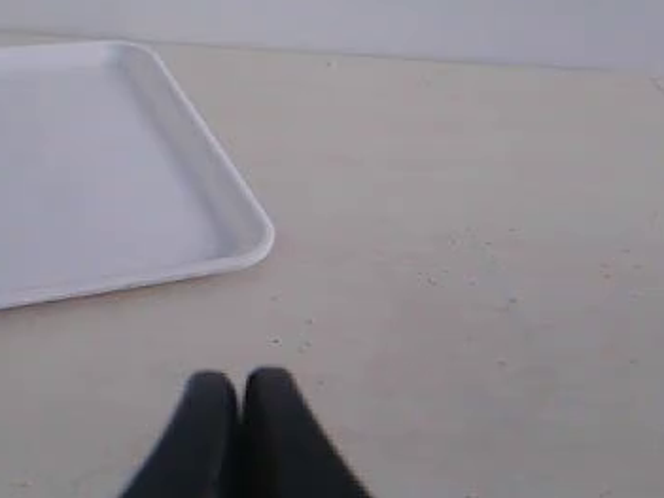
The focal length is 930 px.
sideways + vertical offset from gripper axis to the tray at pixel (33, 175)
0.113 metres to the left, 0.100 metres down
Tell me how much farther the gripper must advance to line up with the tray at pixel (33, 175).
0.382 metres
